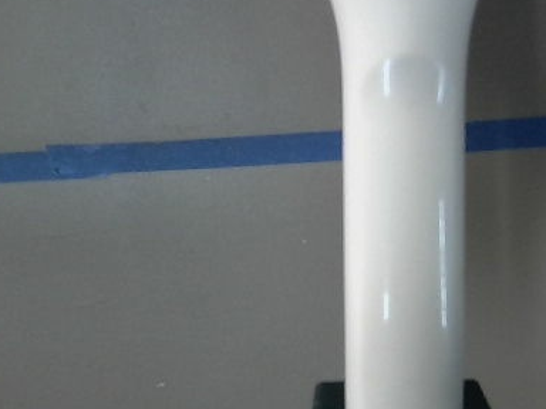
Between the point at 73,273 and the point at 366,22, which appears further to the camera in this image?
the point at 73,273

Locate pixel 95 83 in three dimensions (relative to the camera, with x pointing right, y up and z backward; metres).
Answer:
(-0.052, 0.036, -0.201)

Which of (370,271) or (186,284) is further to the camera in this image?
(186,284)

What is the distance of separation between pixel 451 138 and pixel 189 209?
112mm

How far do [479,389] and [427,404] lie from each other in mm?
28

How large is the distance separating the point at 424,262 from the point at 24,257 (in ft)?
0.505

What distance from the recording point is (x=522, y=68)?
0.602ft

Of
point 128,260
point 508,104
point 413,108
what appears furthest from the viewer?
point 128,260

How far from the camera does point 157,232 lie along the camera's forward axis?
22.1 centimetres

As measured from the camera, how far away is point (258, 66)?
19.3cm

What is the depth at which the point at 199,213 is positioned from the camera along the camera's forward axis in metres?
0.216

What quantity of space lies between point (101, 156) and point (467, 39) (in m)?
0.127

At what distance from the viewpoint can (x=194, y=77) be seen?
0.644ft

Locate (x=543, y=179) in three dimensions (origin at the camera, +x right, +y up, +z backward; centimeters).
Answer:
(8.5, 0.8, -19.7)

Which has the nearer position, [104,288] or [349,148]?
[349,148]

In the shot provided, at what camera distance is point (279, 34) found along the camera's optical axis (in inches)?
7.40

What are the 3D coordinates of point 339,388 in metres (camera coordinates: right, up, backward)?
(0.016, -0.043, -0.156)

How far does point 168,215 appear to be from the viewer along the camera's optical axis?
217mm

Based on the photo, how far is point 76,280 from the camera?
23.2 cm

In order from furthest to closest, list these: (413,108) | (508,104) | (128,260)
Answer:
1. (128,260)
2. (508,104)
3. (413,108)

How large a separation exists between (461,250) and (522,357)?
0.120m

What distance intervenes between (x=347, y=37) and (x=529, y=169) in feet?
0.325

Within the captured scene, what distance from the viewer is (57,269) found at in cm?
23.1
